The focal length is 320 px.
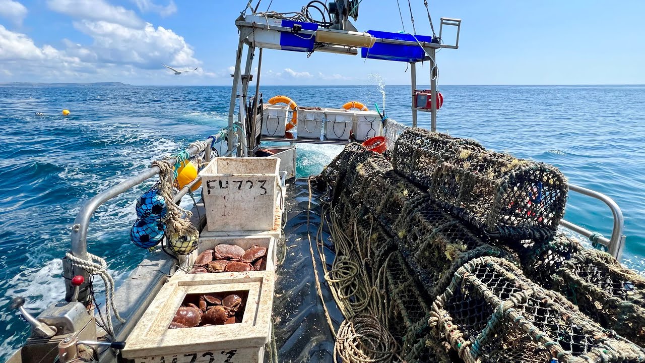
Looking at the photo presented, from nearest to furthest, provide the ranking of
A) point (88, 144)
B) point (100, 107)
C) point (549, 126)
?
1. point (88, 144)
2. point (549, 126)
3. point (100, 107)

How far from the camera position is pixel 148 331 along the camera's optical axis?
82.7 inches

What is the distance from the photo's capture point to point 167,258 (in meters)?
3.03

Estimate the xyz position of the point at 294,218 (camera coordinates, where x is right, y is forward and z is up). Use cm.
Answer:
(-49, 552, -64)

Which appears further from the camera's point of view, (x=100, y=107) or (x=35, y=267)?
(x=100, y=107)

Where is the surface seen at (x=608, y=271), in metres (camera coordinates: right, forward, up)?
(2.04, 2.28, -0.65)

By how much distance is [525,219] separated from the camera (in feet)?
8.82

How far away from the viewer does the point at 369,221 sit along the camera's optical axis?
4.50 m

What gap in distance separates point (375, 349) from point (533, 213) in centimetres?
181

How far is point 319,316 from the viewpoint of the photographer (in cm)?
326

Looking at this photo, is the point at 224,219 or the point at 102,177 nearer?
the point at 224,219

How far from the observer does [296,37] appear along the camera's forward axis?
18.3 feet

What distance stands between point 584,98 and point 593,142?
73419 mm

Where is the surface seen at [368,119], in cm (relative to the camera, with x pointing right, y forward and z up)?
(140, 984, 192)

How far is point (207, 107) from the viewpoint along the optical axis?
38.5 m

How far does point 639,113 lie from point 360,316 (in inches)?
2056

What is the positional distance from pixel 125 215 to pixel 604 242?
9312mm

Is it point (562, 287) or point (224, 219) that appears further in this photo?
point (224, 219)

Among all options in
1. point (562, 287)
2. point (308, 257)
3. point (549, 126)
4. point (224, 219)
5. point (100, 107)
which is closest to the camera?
point (562, 287)

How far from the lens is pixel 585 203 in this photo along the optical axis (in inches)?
402

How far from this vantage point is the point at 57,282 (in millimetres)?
5711

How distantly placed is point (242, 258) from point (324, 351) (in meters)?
1.18

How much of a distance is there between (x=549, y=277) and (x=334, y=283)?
7.01 ft
